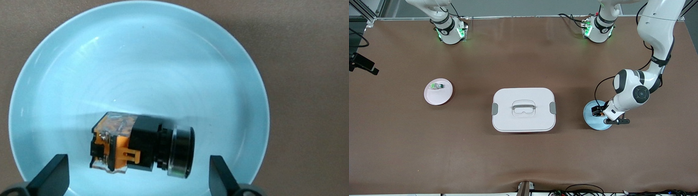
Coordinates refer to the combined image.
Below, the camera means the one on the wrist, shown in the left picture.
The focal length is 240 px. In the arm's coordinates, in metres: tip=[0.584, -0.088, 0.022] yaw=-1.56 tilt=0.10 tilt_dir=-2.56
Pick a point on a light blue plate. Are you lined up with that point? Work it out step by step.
Light blue plate: pixel (140, 51)
Where the gripper would land: (139, 167)
Offset right in the image ≈ 0.003 m
Offset up in the image ≈ 0.079 m
Image right, in the arm's axes = (cos(yaw), sin(yaw)) = (cos(-1.56), sin(-1.56)) = (0.011, -1.000)
Image up, in the arm's axes = (-sin(yaw), cos(yaw)) = (1.000, 0.011)
Move = offset right × image right + offset up × image up = 0.003 × (0.011, -1.000) + 0.079 × (1.000, 0.011) = (0.079, -0.002) m
Goal = tip + move = (0.584, -0.088) + (0.079, -0.002) = (0.663, -0.090) m
Length of the move = √(0.079² + (-0.002)²) = 0.079 m
Lined up (within 0.02 m)? 0.079 ≥ 0.02, so no
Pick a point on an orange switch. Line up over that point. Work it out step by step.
Orange switch: pixel (140, 144)
Where the gripper would land: (139, 167)
Offset right in the image ≈ 0.002 m
Offset up in the image ≈ 0.020 m
Image right, in the arm's axes = (cos(yaw), sin(yaw)) = (cos(-1.56), sin(-1.56)) = (0.011, -1.000)
Image up, in the arm's axes = (-sin(yaw), cos(yaw)) = (1.000, 0.011)
Move = offset right × image right + offset up × image up = 0.002 × (0.011, -1.000) + 0.020 × (1.000, 0.011) = (0.020, -0.002) m
Goal = tip + move = (0.584, -0.088) + (0.020, -0.002) = (0.604, -0.090) m
Length of the move = √(0.020² + (-0.002)²) = 0.02010 m
Lined up to begin with (within 0.02 m)? 0.02010 ≥ 0.02, so no
